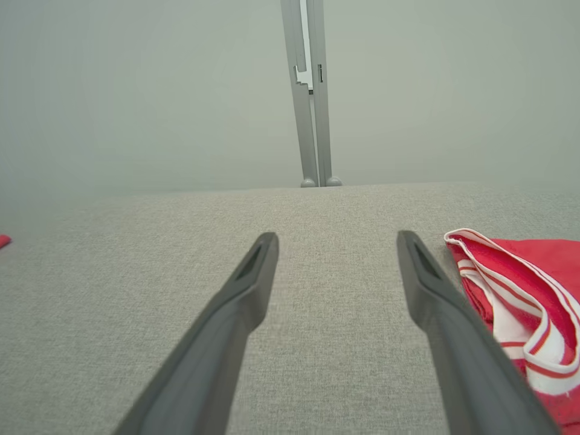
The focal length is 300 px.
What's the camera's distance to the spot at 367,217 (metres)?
0.363
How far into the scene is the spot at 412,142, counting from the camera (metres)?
0.677
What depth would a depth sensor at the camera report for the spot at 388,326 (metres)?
0.232
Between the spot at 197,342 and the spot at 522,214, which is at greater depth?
spot at 522,214
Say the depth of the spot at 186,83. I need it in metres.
0.685
